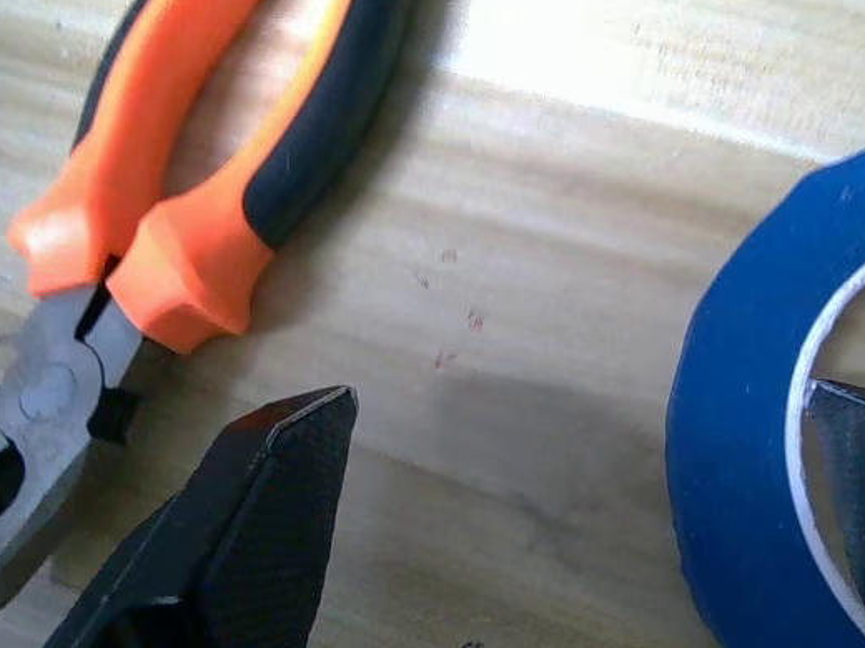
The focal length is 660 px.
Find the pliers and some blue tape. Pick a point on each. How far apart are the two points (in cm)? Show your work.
Pliers: pixel (137, 270), depth ≈ 11.1 cm
Blue tape: pixel (784, 630), depth ≈ 9.8 cm
Offset across the image ≈ 12.0 cm
Depth offset = 11.1 - 9.8 = 1.3 cm
Distance = √(offset across the image² + depth offset²) = √(12.0² + 1.3²) = 12.1 cm
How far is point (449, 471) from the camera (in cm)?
11.5
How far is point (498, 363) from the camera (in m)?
0.119
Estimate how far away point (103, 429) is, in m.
0.110
